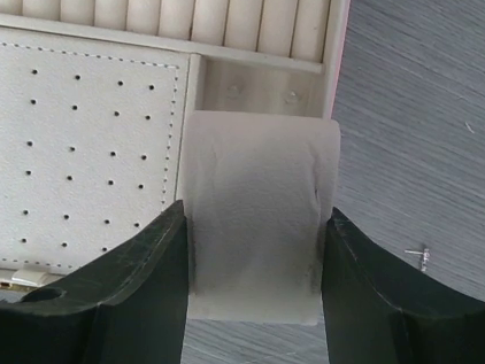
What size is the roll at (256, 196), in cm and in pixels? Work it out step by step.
Real size: about 6.2 cm
Opposite edges: (247, 320), (263, 114)
Apparent size = sqrt((263 - 247)^2 + (320 - 114)^2) = 207 px
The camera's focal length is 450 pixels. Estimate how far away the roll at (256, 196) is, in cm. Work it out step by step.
Depth = focal length * real size / apparent size = 450 * 6.2 / 207 = 13.5 cm
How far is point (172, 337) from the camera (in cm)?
11.2
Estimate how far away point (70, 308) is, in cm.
6.2
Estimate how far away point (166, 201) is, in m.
0.189
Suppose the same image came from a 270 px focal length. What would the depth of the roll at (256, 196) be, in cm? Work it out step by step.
Depth = focal length * real size / apparent size = 270 * 6.2 / 207 = 8.1 cm
